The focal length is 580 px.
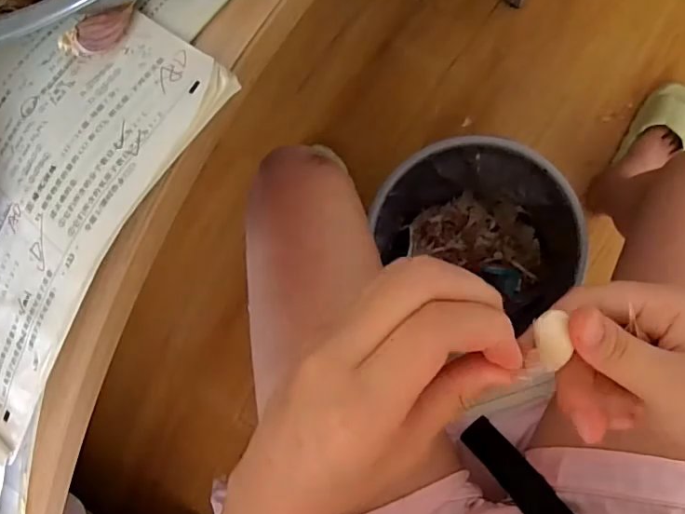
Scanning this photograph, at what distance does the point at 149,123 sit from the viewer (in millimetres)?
233

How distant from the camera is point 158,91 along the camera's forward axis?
0.776 ft

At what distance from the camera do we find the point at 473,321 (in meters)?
0.18

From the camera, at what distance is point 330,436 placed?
18.2 centimetres

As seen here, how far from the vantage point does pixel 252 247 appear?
486mm

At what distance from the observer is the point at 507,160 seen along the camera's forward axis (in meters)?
0.69

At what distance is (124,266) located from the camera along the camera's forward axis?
0.25 meters

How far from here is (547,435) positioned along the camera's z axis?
0.46 metres

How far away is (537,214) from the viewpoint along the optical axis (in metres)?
0.78
